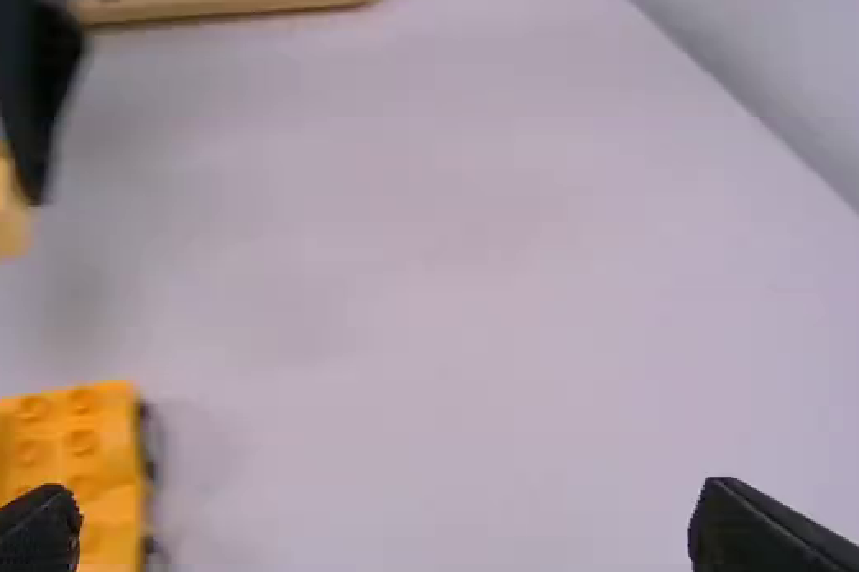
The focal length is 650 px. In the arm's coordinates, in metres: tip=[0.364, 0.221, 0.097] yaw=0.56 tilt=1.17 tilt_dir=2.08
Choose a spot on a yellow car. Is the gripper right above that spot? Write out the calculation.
Yellow car: at (89, 439)
Spot straight below the gripper: below the image
Offset right in the image ~ -0.089 m
Offset up in the image ~ 0.064 m
Image right, in the arm's axes = (cos(yaw), sin(yaw)) = (cos(0.56), sin(0.56)) = (0.847, 0.531)
Image up, in the arm's axes = (-sin(yaw), cos(yaw)) = (-0.531, 0.847)
Move = offset right * image right + offset up * image up = -0.089 * (0.847, 0.531) + 0.064 * (-0.531, 0.847) = (-0.109, 0.007) m
New position = tip + move = (0.364, 0.221) + (-0.109, 0.007) = (0.255, 0.228) m
Length of the move = sqrt((-0.109)**2 + 0.007**2) = 0.109 m
Lined up (within 0.02 m)? 0.109 >= 0.02, so no
